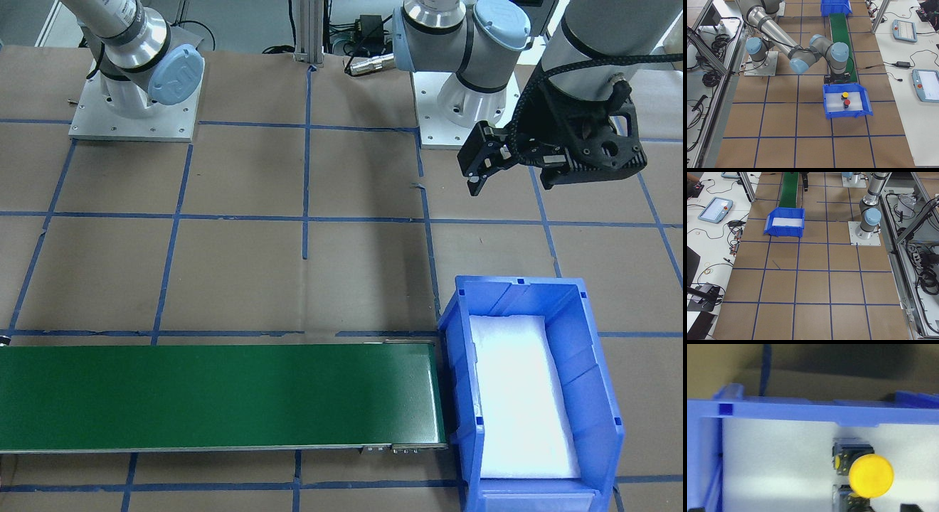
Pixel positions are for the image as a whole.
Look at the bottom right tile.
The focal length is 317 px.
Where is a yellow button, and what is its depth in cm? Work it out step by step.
Pixel: (870, 475)
Opposite edges: (848, 476), (894, 476)
Apparent size = 894 - 848 = 46 px
True size ≈ 3.9 cm
Distance from the camera = focal length * true size / apparent size = 317 * 3.9 / 46 = 26.9 cm
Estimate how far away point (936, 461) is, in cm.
35.2
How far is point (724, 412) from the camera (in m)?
0.22
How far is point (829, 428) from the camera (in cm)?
34.3
